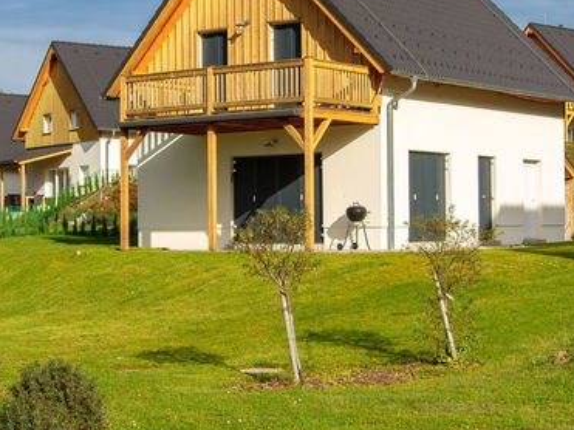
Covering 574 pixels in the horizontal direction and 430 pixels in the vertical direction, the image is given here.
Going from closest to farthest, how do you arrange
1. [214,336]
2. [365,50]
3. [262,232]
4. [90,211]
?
[262,232], [214,336], [365,50], [90,211]

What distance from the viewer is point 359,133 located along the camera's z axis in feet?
85.4

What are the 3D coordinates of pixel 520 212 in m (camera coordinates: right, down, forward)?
(6.01, -0.06, 30.54)

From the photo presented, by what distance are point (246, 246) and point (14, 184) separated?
141 ft

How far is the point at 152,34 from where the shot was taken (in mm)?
30175

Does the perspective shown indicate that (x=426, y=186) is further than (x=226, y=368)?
Yes

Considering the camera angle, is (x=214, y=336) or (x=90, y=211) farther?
(x=90, y=211)

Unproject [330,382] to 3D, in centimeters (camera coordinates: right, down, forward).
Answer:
(50, 191, 1365)

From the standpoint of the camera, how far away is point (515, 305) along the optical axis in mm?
17250

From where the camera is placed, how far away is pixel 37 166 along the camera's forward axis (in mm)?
52999

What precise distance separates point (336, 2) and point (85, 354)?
455 inches

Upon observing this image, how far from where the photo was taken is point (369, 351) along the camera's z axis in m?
15.7

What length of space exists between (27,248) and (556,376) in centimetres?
2284

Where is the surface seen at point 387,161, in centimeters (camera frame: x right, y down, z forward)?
(218, -116, 2585)

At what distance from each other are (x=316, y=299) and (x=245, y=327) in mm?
1984

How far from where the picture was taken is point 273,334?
18.0 metres

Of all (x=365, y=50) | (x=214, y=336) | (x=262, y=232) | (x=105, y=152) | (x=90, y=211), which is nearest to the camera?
(x=262, y=232)

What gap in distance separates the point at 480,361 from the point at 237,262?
11026 millimetres

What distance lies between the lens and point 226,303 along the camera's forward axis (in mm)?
21467

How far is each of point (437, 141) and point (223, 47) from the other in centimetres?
583

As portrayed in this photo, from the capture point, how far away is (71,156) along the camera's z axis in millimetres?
49311

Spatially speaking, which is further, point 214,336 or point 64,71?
point 64,71

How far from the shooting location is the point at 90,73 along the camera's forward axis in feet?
161
